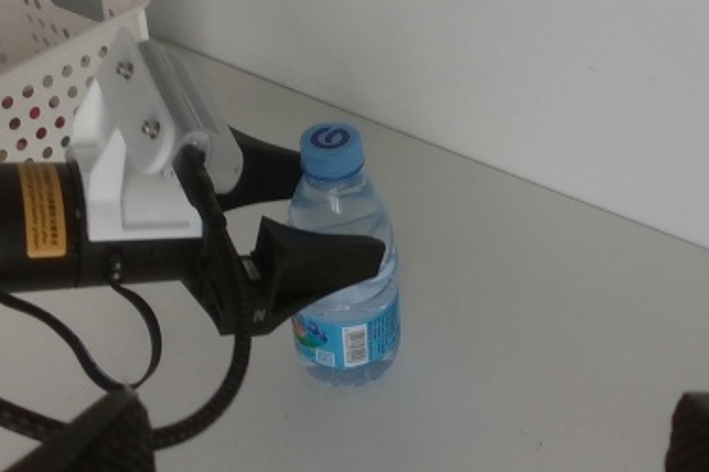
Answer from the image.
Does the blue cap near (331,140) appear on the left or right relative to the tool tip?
Left
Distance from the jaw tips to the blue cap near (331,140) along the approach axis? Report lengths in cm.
31.0 centimetres
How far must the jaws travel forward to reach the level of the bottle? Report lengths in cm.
31.7 centimetres
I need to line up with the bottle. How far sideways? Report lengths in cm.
Left by 1.7 centimetres
